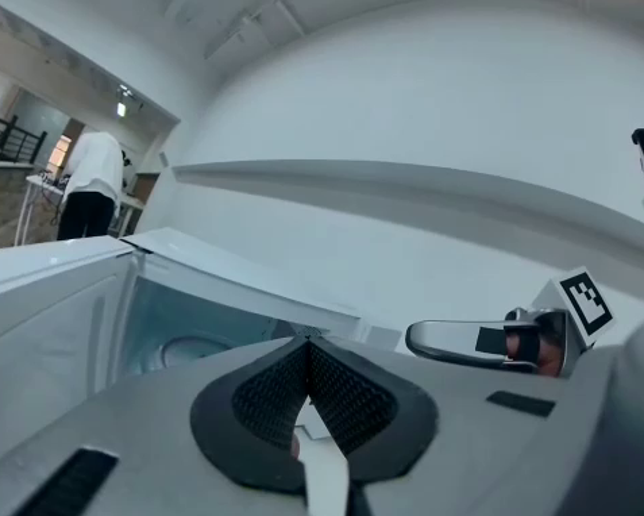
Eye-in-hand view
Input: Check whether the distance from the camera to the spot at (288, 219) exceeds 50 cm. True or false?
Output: True.
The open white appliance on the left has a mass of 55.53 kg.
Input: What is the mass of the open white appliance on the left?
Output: The open white appliance has a mass of 55.53 kg.
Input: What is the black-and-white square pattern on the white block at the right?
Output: It is a fiducial marker.
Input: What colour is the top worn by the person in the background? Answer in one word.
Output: White
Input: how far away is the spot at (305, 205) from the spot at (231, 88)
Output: 207.9 cm.
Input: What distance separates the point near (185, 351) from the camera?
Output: 34.1 cm.
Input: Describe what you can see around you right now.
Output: A dark, textured gripper is in the foreground, with an open white appliance or container behind it on the left and a second hand-held gripper device on the right. The walls are white and a ledge runs across them. In the background on the left, someone stands at a table with their back turned.
